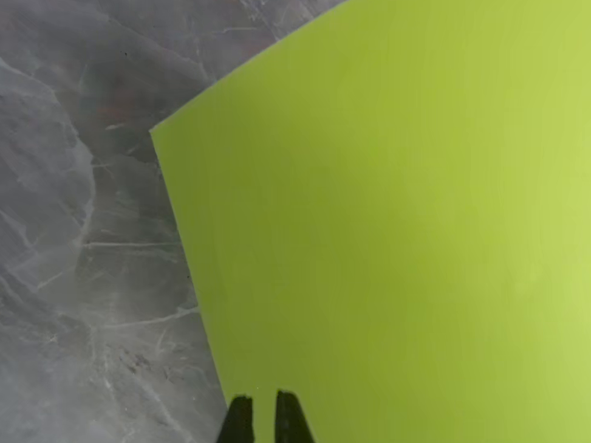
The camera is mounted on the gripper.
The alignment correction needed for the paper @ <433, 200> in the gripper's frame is 4.0 cm to the right and 4.0 cm up.
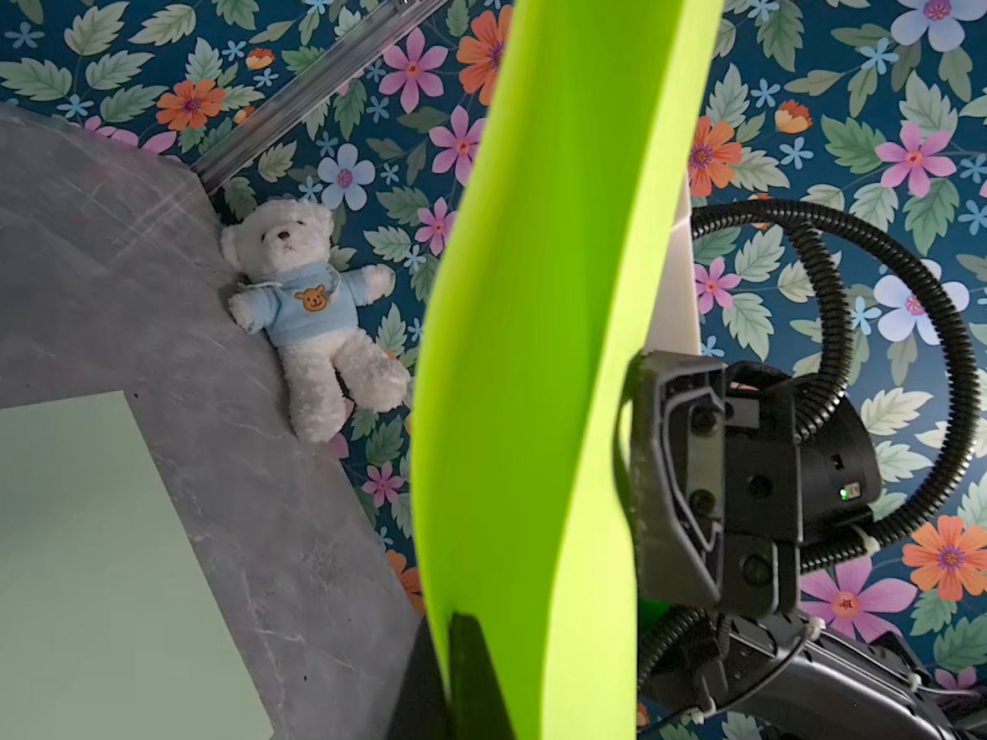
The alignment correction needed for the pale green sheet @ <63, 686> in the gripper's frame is 24.9 cm to the left and 26.2 cm down.
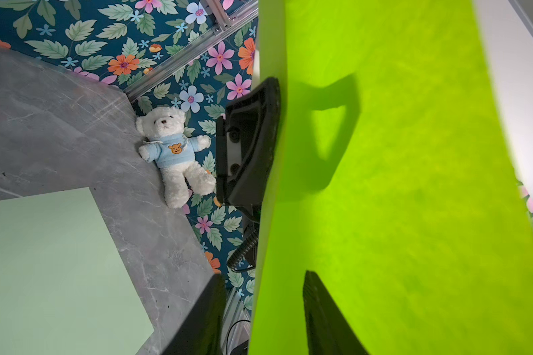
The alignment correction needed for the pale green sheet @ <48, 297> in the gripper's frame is 31.8 cm to the left and 22.9 cm down.
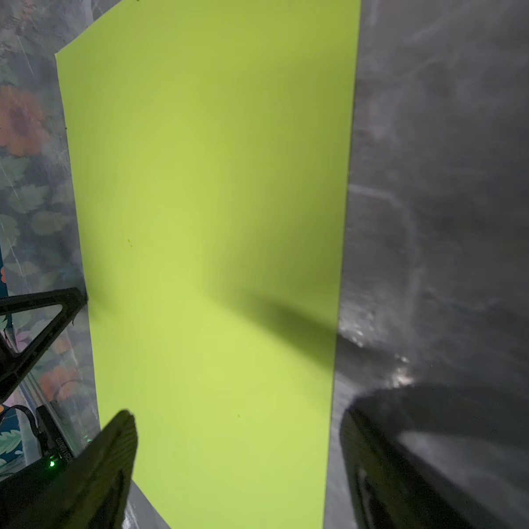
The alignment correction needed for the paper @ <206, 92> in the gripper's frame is 1.0 cm to the left and 9.0 cm up.
